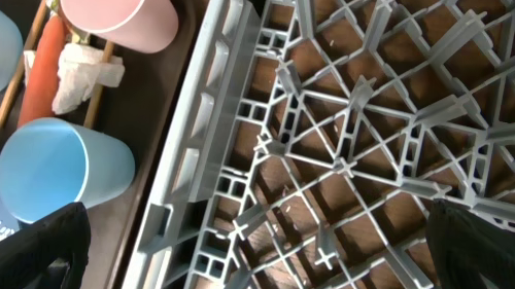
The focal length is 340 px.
Sweeping your eyes across from the right edge, would the orange carrot be seen after or before the midpoint?
after

From the wrist camera's view, if the gripper slides left, is it moving toward or away from the orange carrot?
toward

